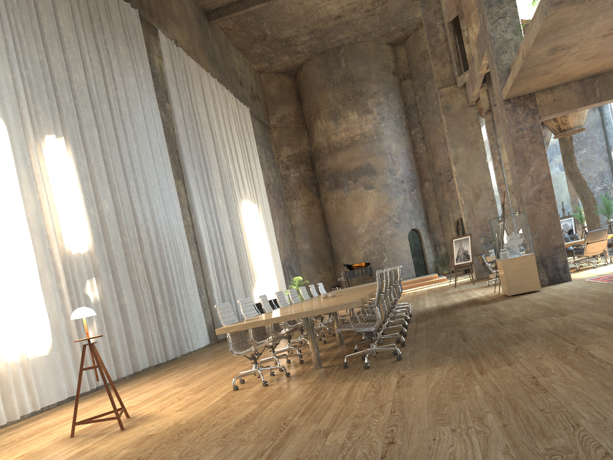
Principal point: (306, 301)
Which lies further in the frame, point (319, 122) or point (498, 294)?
point (319, 122)

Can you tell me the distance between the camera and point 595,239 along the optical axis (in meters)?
12.4

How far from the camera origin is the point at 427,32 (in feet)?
57.4

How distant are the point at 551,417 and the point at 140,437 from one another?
3.40 meters

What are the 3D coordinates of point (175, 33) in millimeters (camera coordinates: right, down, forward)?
(-3965, -8117, 15947)

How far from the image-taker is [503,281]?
10.3 m

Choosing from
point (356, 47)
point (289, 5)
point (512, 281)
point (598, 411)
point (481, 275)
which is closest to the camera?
point (598, 411)

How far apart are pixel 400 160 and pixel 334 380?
834 inches

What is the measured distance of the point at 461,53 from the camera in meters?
18.3

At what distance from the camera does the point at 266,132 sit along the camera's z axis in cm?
2459

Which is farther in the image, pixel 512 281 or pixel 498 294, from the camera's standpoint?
pixel 498 294

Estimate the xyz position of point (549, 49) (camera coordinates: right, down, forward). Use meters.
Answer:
(3.81, -3.95, 8.25)

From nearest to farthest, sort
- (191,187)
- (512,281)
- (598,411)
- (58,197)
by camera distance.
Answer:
(598,411) < (58,197) < (512,281) < (191,187)

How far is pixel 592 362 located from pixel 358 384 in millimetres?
1983

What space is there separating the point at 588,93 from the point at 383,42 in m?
16.9

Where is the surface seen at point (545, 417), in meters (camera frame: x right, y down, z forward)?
(1.37, 0.66, 3.00)

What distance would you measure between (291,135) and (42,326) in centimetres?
2029

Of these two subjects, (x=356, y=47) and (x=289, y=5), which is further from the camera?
(x=356, y=47)

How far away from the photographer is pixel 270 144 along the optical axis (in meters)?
24.9

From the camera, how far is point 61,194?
8969 millimetres

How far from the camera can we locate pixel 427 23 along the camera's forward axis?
17.5m

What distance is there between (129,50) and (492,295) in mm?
10064

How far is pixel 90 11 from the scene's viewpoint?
36.2ft
